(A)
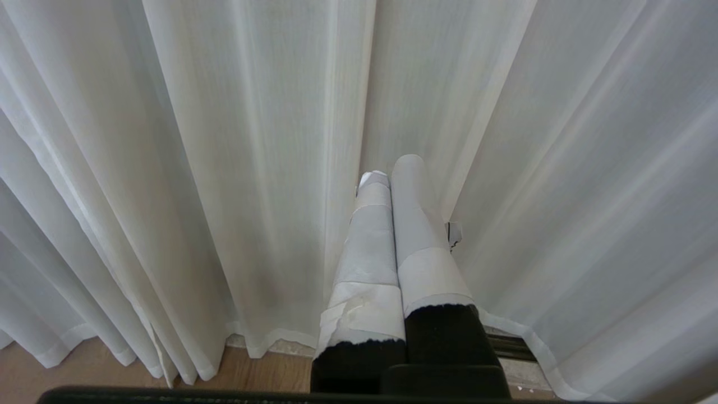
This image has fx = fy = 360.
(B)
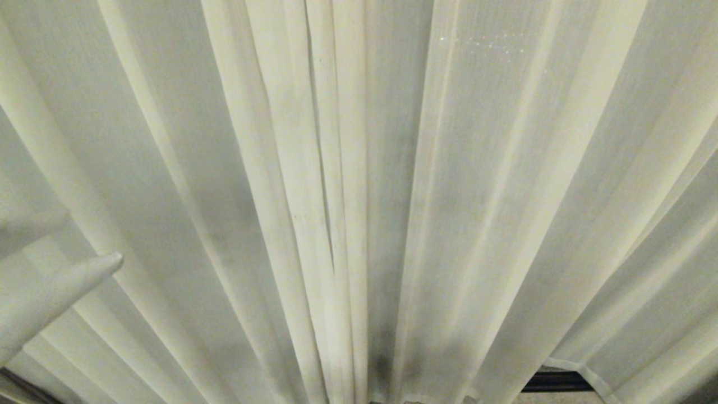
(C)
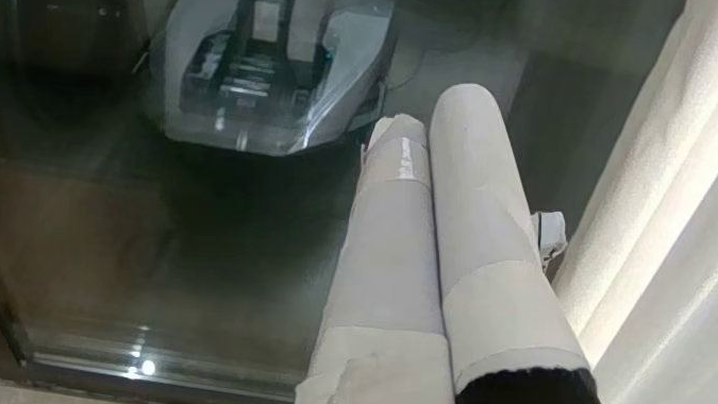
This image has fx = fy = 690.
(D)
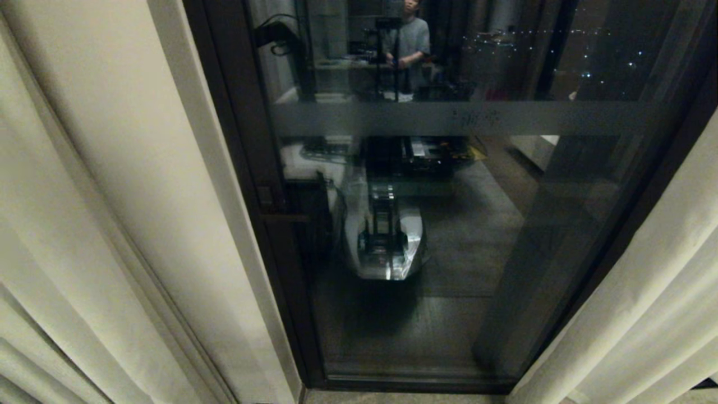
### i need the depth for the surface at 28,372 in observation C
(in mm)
Around 1204 mm.

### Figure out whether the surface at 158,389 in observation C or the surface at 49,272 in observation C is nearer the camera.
the surface at 49,272 in observation C

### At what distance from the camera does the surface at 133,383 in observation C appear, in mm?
Roughly 1197 mm.

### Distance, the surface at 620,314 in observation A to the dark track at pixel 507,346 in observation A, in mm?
It's about 372 mm.

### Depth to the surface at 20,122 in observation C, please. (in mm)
It's 818 mm away.

